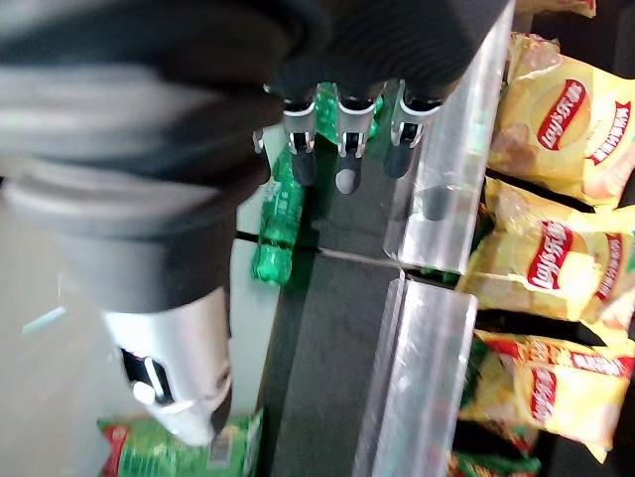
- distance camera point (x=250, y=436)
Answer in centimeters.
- The depth is 43.1cm.
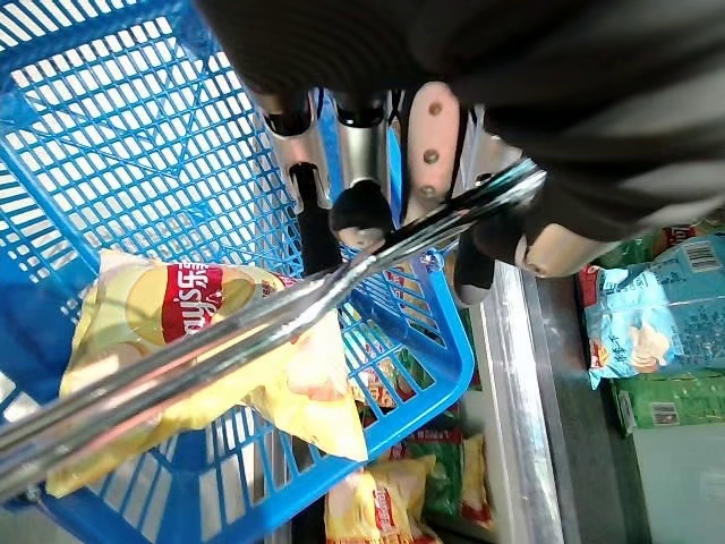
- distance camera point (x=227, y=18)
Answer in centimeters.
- The depth is 6.2cm.
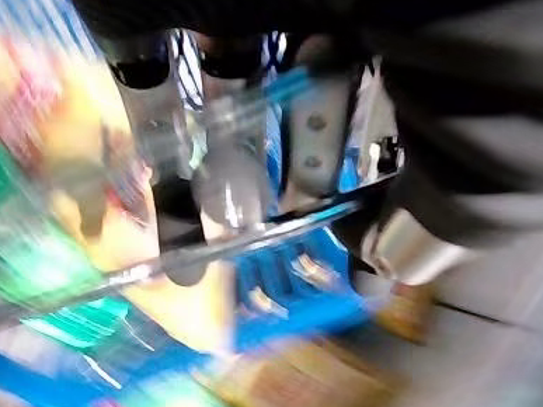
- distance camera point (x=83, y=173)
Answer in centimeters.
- The depth is 21.1cm.
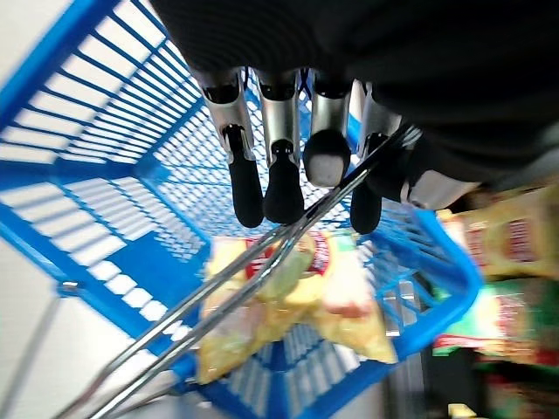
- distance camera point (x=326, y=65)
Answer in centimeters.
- The depth is 6.6cm.
